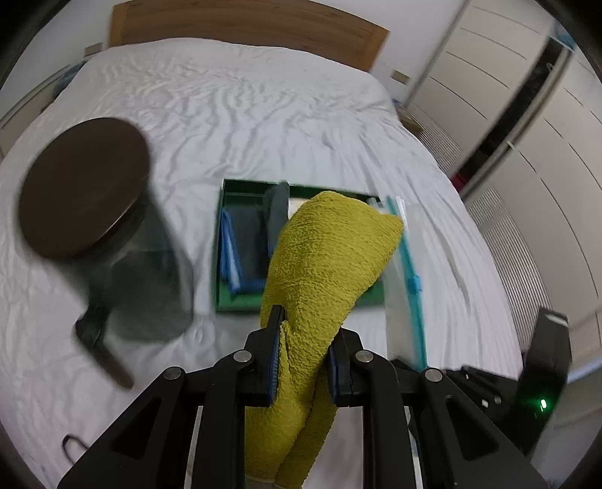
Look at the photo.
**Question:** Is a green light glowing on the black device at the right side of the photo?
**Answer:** Yes, a small green light is glowing on it.

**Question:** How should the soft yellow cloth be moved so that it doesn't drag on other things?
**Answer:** Keep a firm pinch on it and lift it clear of the things around it before moving sideways.

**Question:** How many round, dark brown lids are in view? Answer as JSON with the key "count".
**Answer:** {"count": 1}

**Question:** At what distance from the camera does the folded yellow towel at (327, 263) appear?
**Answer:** 11.2 cm.

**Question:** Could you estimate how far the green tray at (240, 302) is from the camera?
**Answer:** 27.9 cm.

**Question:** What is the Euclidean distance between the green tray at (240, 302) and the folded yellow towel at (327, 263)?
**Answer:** 19.8 cm.

